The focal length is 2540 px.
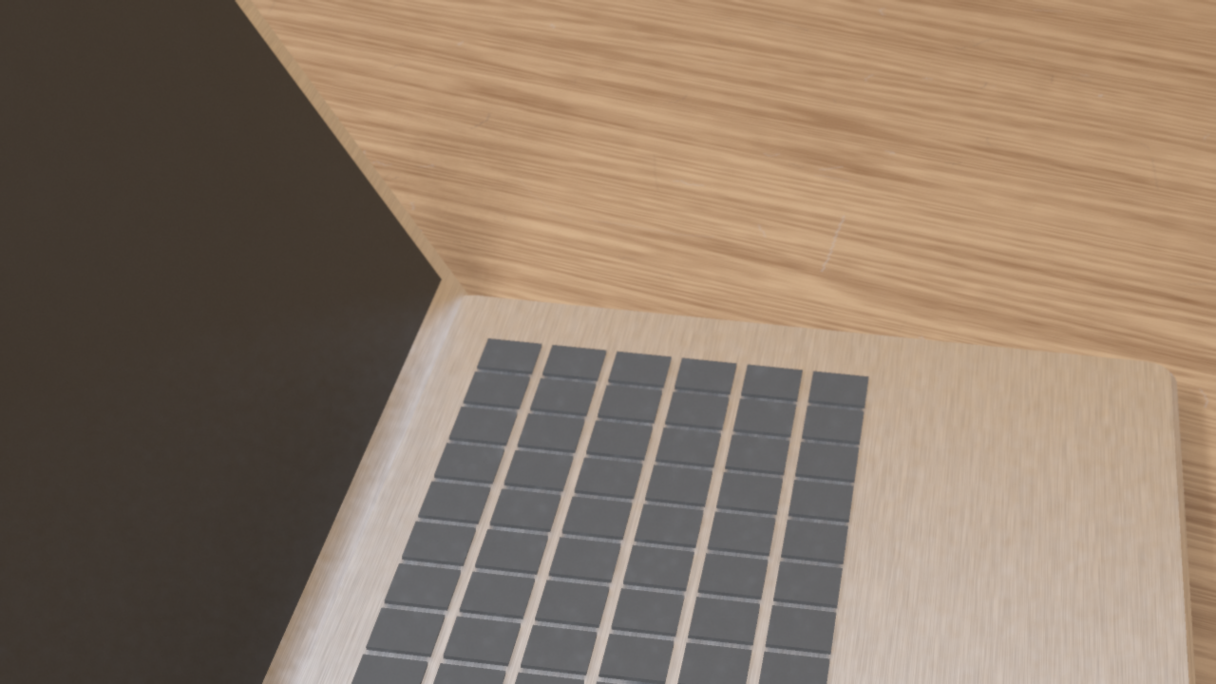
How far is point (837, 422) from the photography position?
70.6cm

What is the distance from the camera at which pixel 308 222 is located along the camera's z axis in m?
0.70

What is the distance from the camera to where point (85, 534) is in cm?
55.7

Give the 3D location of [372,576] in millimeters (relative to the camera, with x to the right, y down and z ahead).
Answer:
(-59, 59, 641)

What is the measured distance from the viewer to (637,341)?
743 mm

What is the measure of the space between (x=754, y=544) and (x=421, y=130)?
284 mm

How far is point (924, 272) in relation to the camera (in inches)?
31.80

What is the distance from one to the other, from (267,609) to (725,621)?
0.11 meters

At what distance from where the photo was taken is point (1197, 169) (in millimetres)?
875

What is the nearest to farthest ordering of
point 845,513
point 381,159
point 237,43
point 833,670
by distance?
1. point 833,670
2. point 845,513
3. point 237,43
4. point 381,159

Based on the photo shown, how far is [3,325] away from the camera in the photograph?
22.19 inches

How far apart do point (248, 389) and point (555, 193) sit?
231 millimetres

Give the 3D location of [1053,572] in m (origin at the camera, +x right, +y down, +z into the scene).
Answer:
(0.113, 0.059, 0.649)

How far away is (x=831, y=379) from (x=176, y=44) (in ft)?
0.68

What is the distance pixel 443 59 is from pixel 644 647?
1.232ft

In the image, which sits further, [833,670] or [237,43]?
[237,43]

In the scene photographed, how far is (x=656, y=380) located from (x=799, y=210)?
14.0cm

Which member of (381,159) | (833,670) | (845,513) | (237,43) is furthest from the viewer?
(381,159)

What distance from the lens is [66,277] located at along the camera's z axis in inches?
23.32

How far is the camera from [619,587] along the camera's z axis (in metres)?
0.64

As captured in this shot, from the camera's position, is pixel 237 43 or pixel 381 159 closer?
pixel 237 43

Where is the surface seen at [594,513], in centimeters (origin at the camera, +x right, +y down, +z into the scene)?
(-0.4, 4.5, 66.5)

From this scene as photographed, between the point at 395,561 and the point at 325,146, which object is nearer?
the point at 395,561
